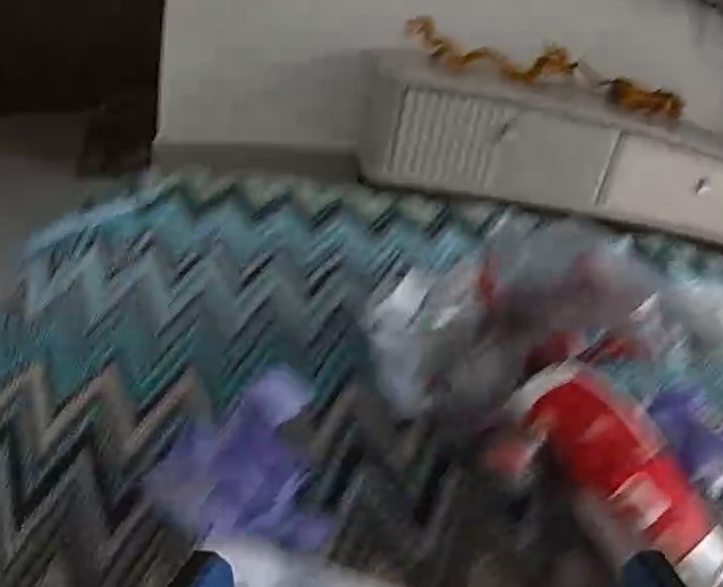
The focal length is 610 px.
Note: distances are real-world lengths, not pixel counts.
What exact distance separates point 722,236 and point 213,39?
1608 mm

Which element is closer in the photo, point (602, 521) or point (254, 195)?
point (602, 521)

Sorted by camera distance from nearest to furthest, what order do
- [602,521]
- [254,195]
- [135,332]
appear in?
[602,521], [135,332], [254,195]

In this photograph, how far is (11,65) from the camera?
2.032m

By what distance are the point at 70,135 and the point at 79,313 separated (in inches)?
76.58

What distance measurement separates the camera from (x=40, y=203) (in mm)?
1511

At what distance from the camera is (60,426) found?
9.73 inches

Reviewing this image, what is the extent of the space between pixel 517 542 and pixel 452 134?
1322 millimetres

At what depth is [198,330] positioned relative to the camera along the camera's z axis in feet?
1.058

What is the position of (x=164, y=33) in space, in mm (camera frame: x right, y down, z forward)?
(-560, -744, 1536)

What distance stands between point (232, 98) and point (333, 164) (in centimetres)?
35.4

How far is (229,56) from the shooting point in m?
1.578

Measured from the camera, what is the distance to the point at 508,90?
143.7 centimetres

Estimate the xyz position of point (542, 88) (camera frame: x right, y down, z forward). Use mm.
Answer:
(464, -565, 1513)

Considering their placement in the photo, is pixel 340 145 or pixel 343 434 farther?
pixel 340 145

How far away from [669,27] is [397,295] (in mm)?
1776

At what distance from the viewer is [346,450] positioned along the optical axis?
264 mm

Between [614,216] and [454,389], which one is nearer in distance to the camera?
[454,389]

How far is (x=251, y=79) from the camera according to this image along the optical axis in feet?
5.298

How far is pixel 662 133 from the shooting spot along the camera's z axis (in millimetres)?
1490

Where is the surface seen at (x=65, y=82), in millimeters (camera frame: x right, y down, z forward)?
(-1172, -872, 2098)

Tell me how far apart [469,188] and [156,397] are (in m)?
1.349

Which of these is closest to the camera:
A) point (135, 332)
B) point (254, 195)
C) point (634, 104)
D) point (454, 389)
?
point (454, 389)
